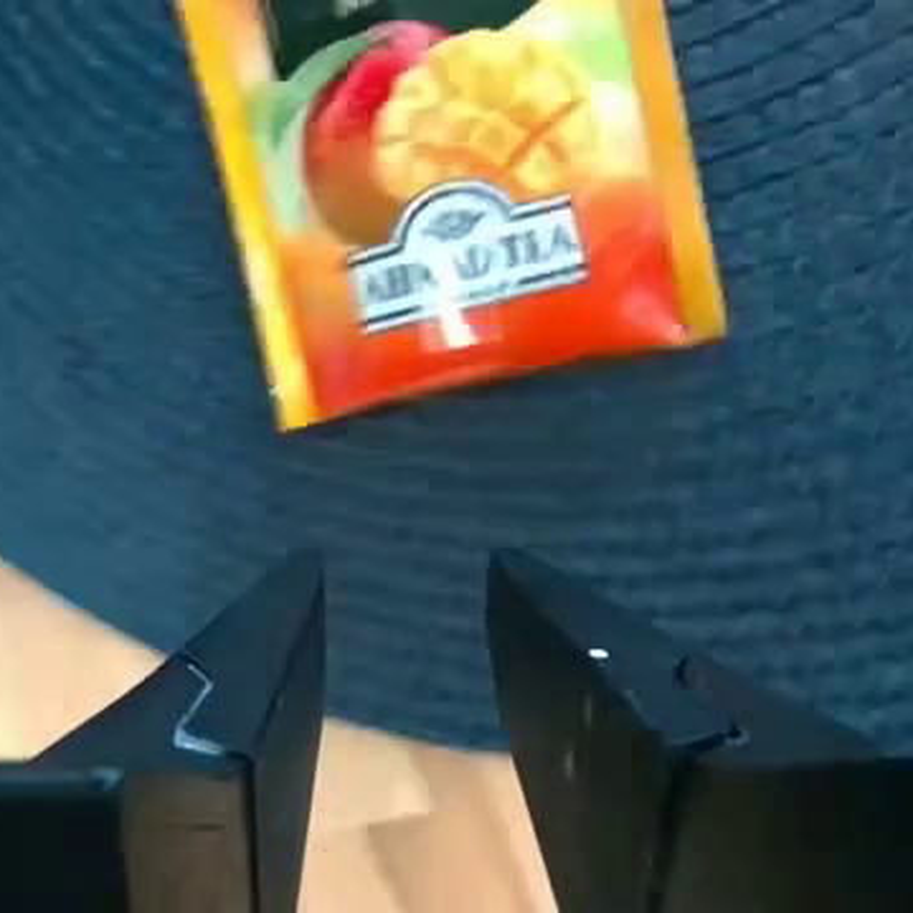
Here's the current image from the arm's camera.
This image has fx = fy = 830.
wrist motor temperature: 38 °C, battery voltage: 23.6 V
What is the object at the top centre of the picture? A tea bag sachet
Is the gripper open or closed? Open
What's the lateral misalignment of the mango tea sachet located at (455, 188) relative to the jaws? Right: 0.5 centimeters.
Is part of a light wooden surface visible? Yes, near the bottom
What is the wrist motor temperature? 38 °C
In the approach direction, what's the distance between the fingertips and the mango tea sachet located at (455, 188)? Approximately 2.8 centimeters.
